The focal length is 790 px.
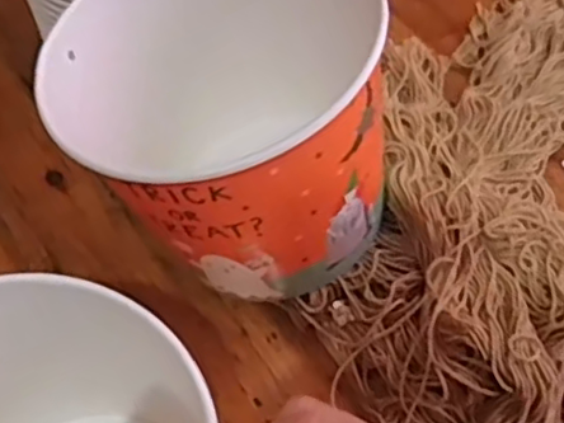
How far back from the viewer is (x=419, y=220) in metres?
0.44

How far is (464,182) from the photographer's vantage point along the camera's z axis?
0.45 m

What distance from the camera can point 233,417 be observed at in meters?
0.42

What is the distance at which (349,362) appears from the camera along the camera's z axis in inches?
16.57

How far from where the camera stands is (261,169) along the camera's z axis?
1.113 ft

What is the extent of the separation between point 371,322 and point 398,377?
0.112 ft

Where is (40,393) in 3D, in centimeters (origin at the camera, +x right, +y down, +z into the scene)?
(-11.7, 8.9, 38.3)

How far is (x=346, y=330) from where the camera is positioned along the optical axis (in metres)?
0.42

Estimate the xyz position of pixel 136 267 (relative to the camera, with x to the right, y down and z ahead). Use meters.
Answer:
(-0.086, 0.035, 0.477)

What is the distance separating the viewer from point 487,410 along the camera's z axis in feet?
1.28

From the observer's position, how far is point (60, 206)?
0.50m

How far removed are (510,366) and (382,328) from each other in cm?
7.2

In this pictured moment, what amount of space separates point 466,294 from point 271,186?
0.446ft

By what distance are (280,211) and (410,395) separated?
0.398ft

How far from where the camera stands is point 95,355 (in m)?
0.40

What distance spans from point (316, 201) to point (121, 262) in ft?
0.53

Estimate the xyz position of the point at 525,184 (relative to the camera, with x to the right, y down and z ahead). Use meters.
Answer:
(0.146, -0.015, 0.462)

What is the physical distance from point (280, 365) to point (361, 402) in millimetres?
51
